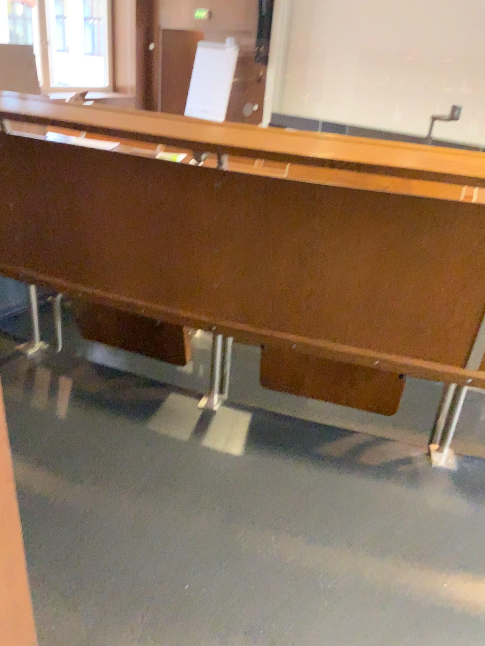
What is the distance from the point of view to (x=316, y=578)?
3.51 feet

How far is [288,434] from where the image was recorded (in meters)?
1.55

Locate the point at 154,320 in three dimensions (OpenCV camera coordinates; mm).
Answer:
(-251, 13, 1547)

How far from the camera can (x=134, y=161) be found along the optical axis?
1279 mm

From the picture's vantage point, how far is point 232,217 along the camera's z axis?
1275 millimetres

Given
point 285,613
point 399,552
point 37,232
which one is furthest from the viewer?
point 37,232

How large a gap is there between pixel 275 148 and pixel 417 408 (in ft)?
4.53

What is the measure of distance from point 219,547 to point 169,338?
0.68 metres

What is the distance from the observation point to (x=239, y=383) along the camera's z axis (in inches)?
87.8

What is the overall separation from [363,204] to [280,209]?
185mm

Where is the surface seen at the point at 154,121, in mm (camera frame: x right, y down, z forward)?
(-200, -446, 1234)

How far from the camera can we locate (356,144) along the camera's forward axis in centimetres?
105

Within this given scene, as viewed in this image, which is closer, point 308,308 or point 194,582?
point 194,582

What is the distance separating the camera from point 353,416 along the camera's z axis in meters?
1.86

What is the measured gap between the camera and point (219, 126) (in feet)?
3.73

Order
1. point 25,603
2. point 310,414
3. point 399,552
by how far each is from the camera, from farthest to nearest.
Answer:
point 310,414 → point 399,552 → point 25,603

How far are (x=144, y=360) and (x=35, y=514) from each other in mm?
950

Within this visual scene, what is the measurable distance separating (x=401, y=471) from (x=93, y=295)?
0.96 m

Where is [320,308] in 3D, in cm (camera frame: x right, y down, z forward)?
(20, -2, 133)

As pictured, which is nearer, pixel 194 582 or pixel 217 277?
pixel 194 582

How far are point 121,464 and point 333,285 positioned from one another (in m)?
0.69

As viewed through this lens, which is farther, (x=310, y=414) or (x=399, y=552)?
(x=310, y=414)

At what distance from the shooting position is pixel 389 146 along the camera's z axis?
41.1 inches
